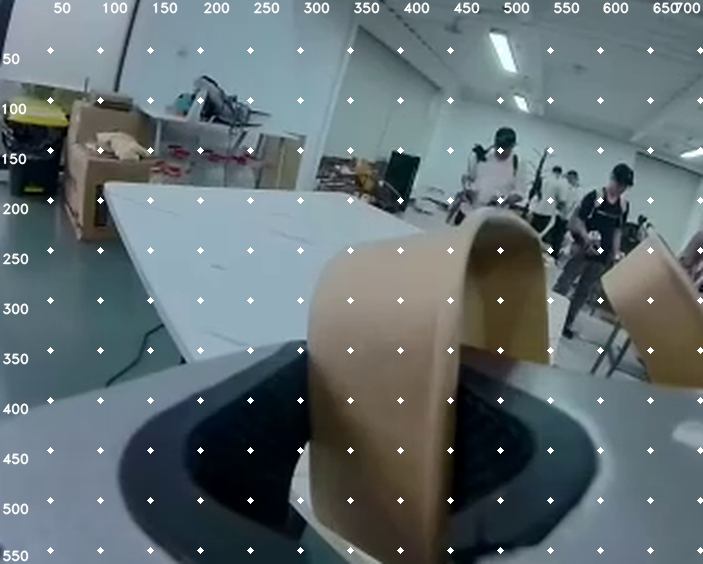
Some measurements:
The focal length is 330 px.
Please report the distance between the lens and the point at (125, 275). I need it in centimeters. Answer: 144 cm.
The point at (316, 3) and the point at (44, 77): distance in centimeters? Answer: 255 cm.
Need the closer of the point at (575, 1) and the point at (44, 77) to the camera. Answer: The point at (44, 77).
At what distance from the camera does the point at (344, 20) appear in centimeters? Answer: 287 cm.
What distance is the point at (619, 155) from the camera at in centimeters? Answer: 424 cm.
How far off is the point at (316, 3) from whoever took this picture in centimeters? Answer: 247 cm.
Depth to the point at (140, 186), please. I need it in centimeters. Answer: 52 cm.
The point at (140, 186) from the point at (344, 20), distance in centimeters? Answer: 359 cm.
